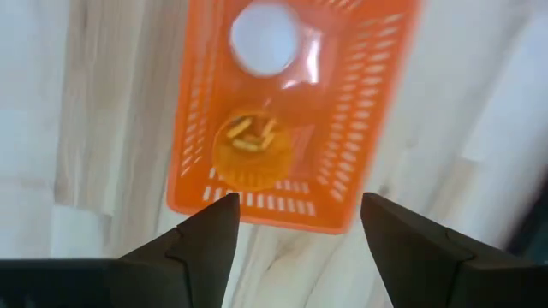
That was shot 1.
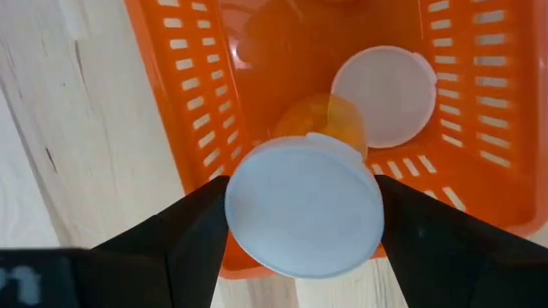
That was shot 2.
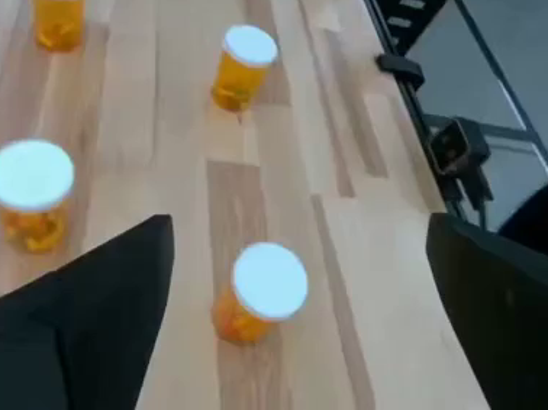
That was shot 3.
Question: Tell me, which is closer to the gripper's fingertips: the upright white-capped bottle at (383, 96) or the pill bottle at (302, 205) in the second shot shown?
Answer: The pill bottle.

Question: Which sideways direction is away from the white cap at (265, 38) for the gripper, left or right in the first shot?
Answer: Right.

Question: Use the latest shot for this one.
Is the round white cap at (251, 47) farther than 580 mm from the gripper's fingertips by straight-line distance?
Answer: No.

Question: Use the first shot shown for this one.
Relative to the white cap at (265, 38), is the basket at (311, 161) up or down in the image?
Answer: Down.

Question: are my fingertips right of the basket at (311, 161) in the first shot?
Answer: No.

